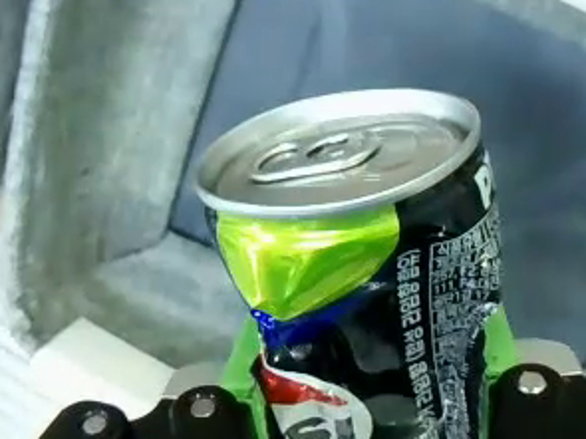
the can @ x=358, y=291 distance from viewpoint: 0.118 m.
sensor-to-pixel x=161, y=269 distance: 0.350 m.
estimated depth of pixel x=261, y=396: 0.118 m.
